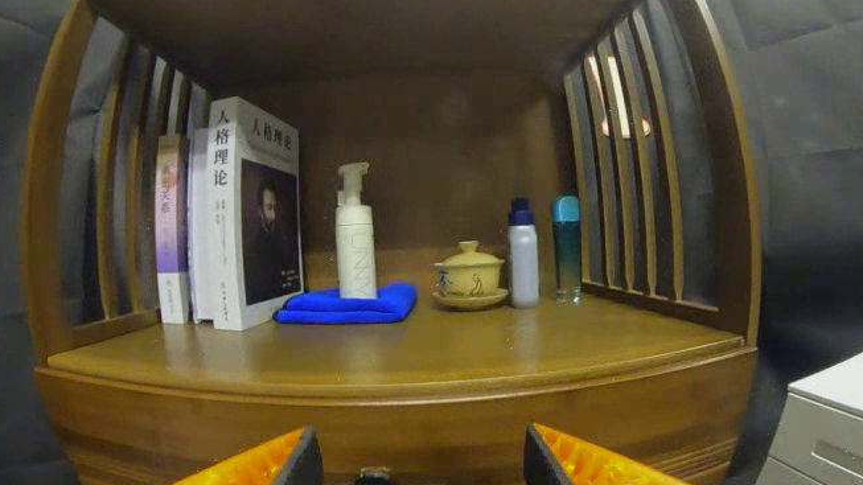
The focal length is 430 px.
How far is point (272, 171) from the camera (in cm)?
48.6
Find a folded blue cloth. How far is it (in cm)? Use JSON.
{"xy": [345, 305], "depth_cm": 43.7}
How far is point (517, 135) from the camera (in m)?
0.607
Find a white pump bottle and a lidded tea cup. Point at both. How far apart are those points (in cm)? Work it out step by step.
White pump bottle: pixel (354, 233), depth ≈ 49.0 cm
Lidded tea cup: pixel (471, 275), depth ≈ 46.8 cm
Gap in the image plane ≈ 14.1 cm
Depth gap = 49.0 - 46.8 = 2.2 cm
Distance = sqrt(gap in the image plane^2 + depth gap^2) = sqrt(14.1^2 + 2.2^2) = 14.3 cm
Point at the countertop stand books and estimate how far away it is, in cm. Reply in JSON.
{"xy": [242, 214], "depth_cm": 41.0}
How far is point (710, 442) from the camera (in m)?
0.236
